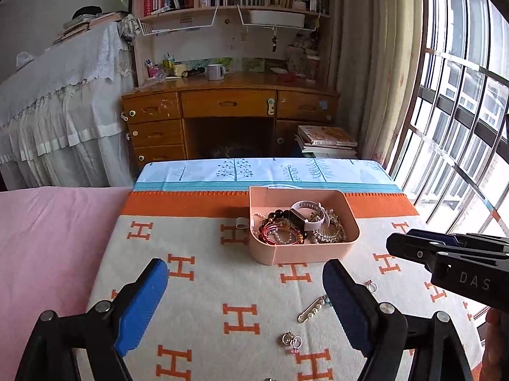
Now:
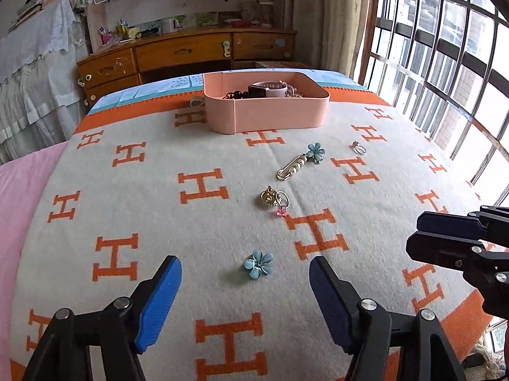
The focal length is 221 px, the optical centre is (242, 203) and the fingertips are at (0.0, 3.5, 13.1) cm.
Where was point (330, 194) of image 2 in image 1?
[333, 337]
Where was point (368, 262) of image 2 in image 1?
out of view
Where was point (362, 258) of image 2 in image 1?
out of view
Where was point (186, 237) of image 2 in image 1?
[226, 361]
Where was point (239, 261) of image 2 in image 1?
out of view
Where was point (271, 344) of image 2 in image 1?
out of view
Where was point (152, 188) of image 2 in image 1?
[201, 311]
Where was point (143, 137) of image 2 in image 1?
[192, 250]
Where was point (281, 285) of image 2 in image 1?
out of view
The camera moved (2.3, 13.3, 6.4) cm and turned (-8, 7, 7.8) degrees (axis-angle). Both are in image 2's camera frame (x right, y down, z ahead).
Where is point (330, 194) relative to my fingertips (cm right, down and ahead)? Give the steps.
Match in image 1: (333, 337)
Lens distortion: too large to triangulate
Depth by eye ≈ 20.7 cm
Right of the camera ≈ 8.7 cm
Down from the camera ≈ -0.9 cm
From the fingertips = (right, down, depth) − fingertips = (8.7, -0.9, 20.7) − (0.0, 3.5, 13.1) = (8.7, -4.4, 7.6) cm
Between the fingers? no
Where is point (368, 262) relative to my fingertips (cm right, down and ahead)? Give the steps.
Match in image 1: out of view, so can't triangulate
Depth by eye ≈ 15.8 cm
Right of the camera ≈ 10.4 cm
Down from the camera ≈ 4.9 cm
From the fingertips = (right, down, depth) − fingertips = (10.4, 4.9, 15.8) − (0.0, 3.5, 13.1) = (10.4, 1.4, 2.7) cm
Between the fingers? no
